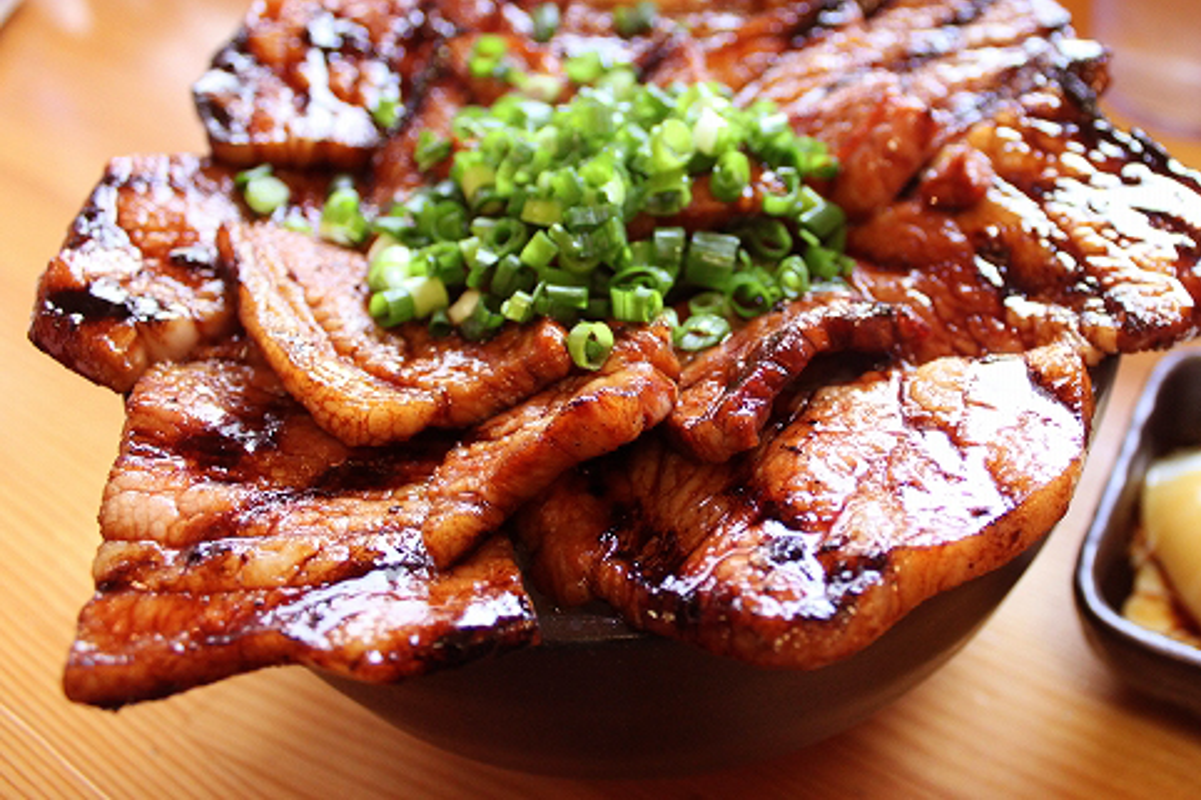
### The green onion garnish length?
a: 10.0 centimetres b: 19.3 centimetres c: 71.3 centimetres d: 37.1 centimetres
a

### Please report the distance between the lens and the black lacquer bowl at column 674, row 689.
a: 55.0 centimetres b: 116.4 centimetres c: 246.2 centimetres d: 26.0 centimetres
d

